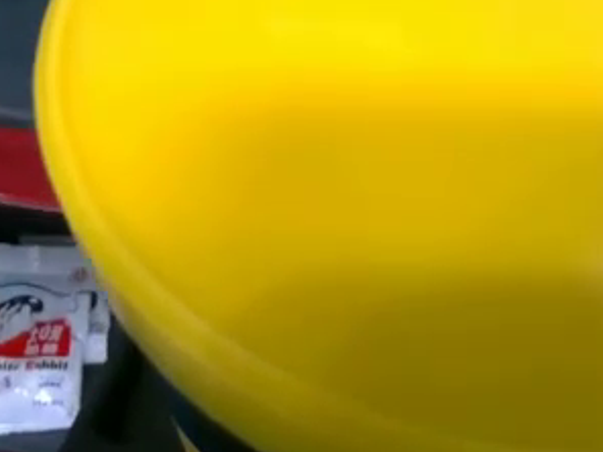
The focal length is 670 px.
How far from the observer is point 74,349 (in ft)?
2.24

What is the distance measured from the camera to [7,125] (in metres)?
0.35

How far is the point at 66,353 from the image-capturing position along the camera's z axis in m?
0.68

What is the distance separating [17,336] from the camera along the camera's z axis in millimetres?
683
